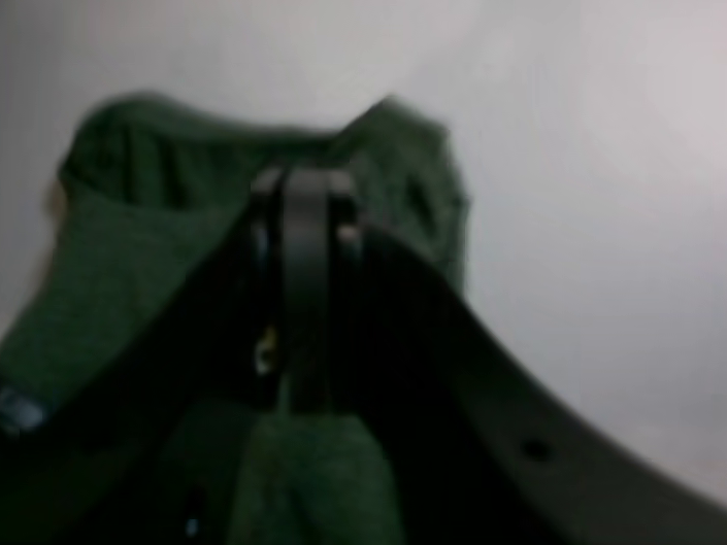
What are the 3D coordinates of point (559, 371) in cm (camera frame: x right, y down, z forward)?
(7.1, 3.6, 21.7)

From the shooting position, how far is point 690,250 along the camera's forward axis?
0.220 m

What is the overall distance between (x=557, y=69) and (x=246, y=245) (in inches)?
8.54

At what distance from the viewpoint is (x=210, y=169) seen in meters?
0.271

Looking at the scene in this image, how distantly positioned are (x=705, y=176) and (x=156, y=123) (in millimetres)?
259

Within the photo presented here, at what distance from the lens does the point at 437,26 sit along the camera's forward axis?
11.07 inches

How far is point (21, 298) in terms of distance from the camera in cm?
28.7

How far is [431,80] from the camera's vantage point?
272mm

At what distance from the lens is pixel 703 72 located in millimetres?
241

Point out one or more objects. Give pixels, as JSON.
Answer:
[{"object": "shirt", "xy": [141, 176]}]

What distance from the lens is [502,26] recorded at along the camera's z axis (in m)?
0.272

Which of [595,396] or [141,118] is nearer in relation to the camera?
[595,396]

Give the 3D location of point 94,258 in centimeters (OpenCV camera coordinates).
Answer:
(-13.3, -0.7, 26.9)

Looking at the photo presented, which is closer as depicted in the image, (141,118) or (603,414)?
(603,414)

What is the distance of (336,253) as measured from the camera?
0.305 feet

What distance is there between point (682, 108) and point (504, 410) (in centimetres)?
22.4
